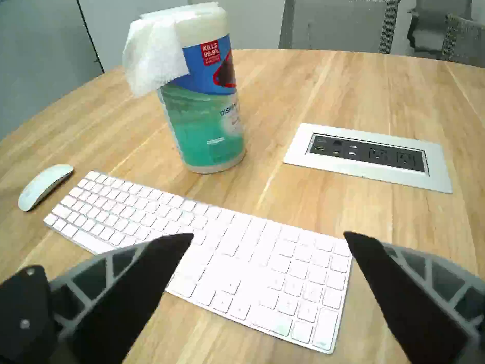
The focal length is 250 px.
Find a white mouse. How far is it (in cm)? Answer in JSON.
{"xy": [47, 181], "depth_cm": 37.1}
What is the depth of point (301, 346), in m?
0.202
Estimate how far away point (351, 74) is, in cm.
63.9
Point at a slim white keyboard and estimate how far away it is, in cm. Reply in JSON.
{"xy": [276, 278], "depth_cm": 24.5}
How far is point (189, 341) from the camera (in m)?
0.210
